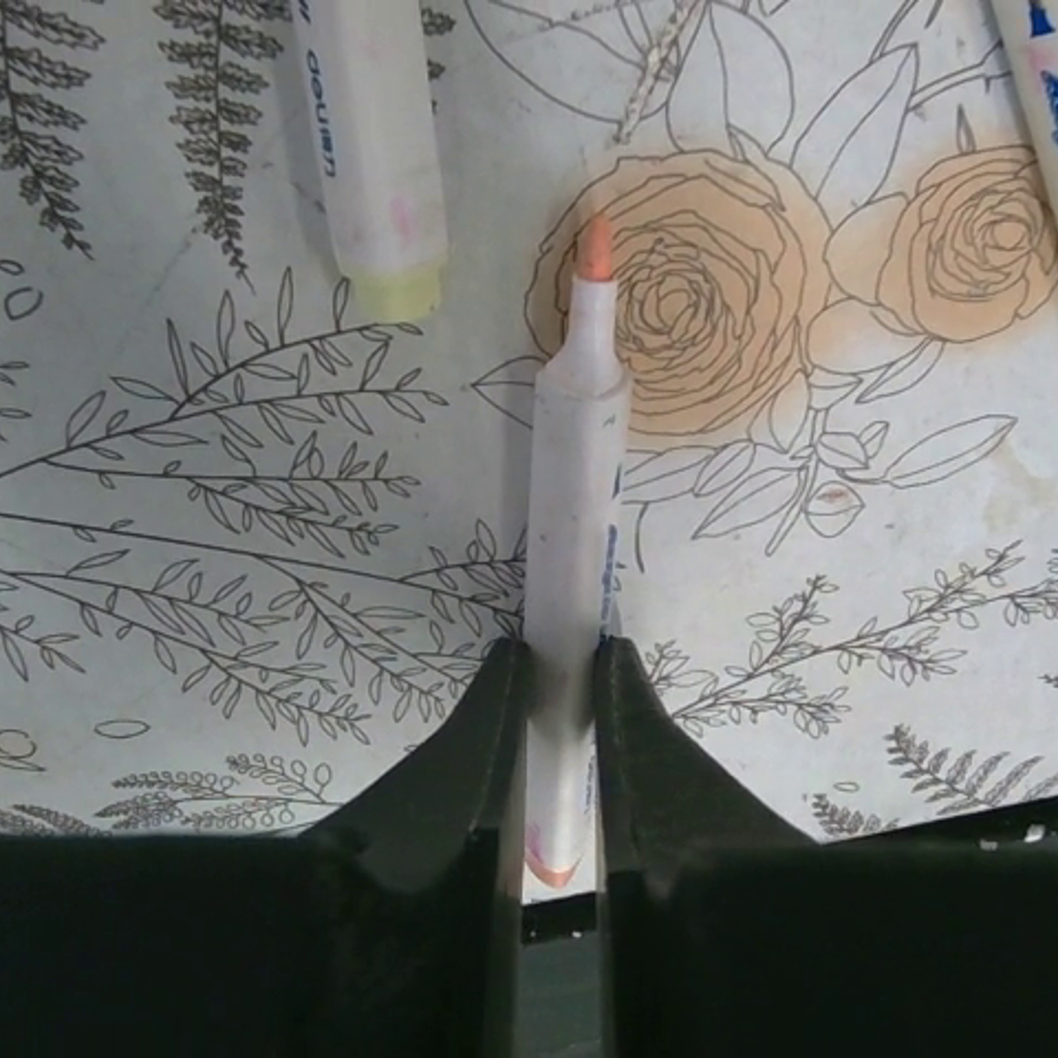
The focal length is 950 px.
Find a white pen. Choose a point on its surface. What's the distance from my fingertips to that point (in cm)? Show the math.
Where the fingertips would meet: at (562, 662), depth ≈ 14.9 cm
White pen: at (571, 508), depth ≈ 13.2 cm
Ahead = object depth − fingertip depth = 13.2 − 14.9 = -1.7 cm
Right of the fingertips ≈ 0.2 cm
Down from the fingertips ≈ -2.4 cm
Total distance = √(ahead² + right² + down²) = √((-1.7)² + 0.2² + (-2.4)²) = 2.9 cm
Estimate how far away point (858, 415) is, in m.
0.136
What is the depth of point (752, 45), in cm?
10.8
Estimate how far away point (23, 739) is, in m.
0.147
